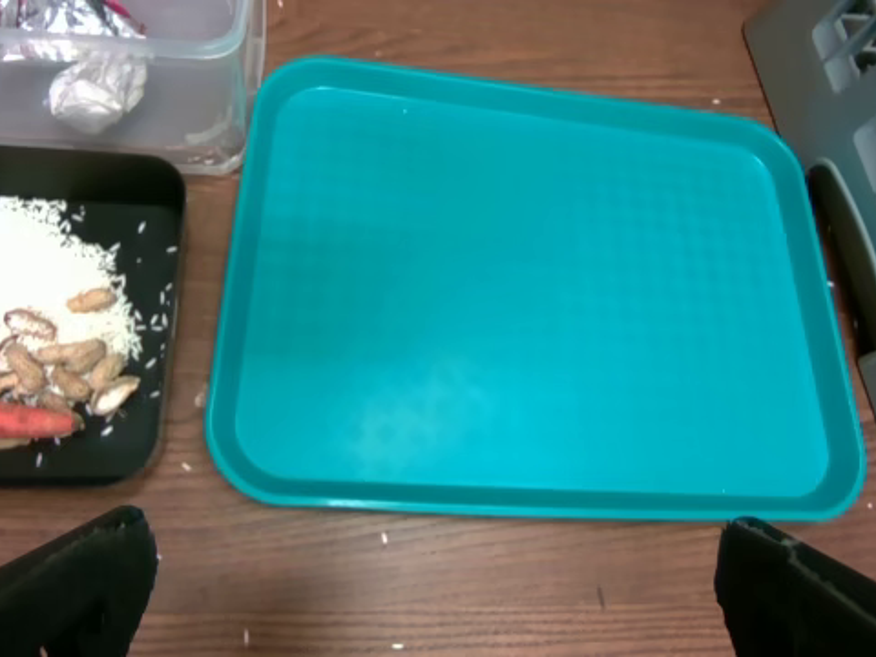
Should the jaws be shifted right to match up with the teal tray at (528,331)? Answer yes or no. yes
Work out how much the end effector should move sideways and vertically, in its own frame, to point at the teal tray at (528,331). 5.9 cm to the right and 9.8 cm down
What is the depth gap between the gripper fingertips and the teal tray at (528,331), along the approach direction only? 27.5 cm
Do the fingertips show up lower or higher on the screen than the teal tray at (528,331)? lower
